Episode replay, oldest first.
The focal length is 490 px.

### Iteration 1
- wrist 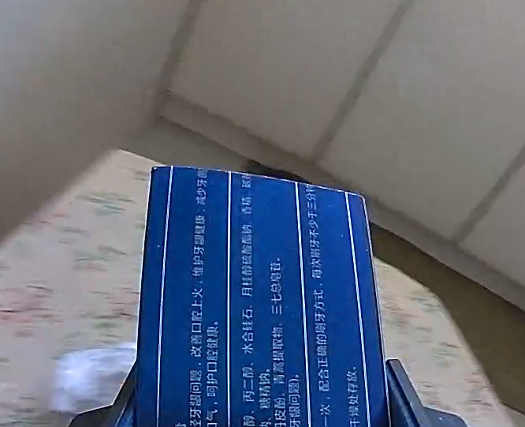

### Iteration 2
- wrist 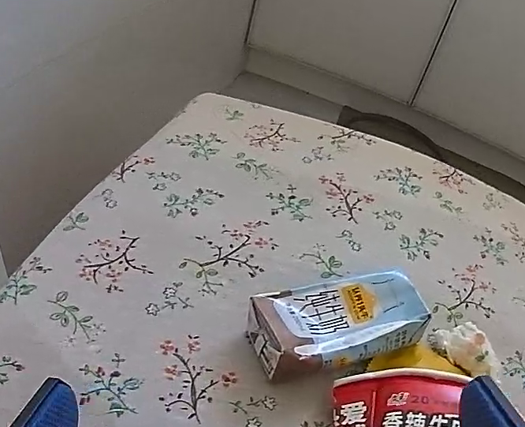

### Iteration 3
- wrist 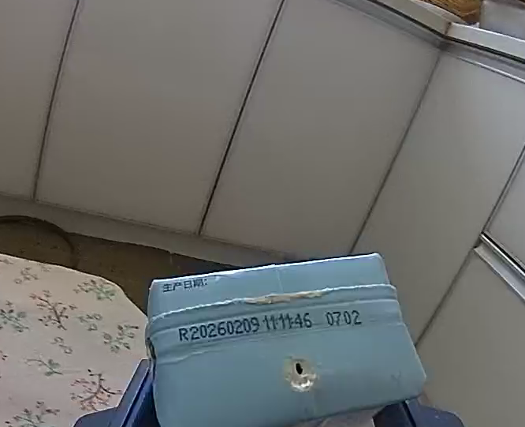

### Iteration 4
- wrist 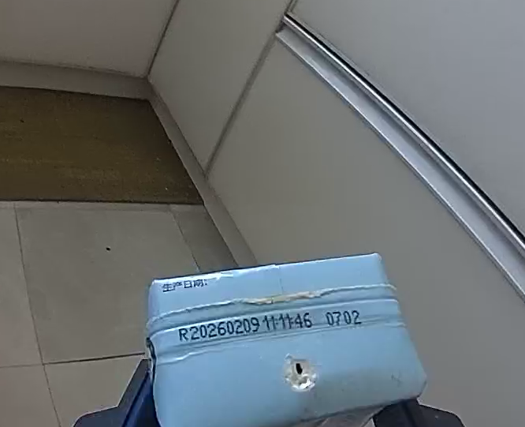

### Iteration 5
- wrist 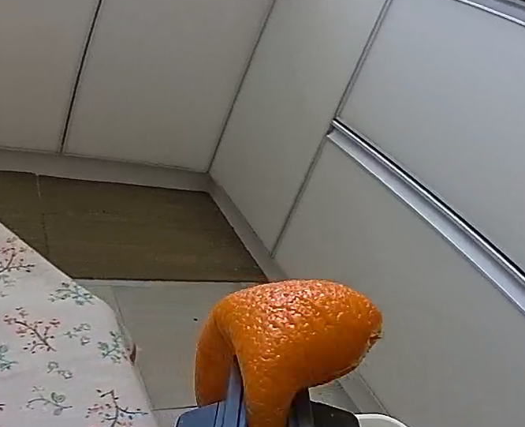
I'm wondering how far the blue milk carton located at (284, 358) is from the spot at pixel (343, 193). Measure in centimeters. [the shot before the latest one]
~52.8 centimetres.
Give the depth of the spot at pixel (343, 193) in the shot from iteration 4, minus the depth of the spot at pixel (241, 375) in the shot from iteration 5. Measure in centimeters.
50.2 centimetres.
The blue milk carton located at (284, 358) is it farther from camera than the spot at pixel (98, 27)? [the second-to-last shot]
Nope.
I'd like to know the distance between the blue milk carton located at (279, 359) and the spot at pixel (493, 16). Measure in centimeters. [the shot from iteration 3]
~107.1 centimetres.
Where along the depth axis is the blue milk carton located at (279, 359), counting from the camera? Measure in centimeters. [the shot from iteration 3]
~8.7 centimetres.
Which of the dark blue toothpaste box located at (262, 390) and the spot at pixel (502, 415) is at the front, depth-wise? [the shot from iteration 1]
The dark blue toothpaste box located at (262, 390).
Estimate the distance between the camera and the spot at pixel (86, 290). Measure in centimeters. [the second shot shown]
~31.8 centimetres.
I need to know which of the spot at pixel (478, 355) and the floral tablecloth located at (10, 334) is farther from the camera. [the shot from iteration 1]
The spot at pixel (478, 355).
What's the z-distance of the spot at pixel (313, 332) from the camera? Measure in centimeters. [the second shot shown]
~30.1 centimetres.
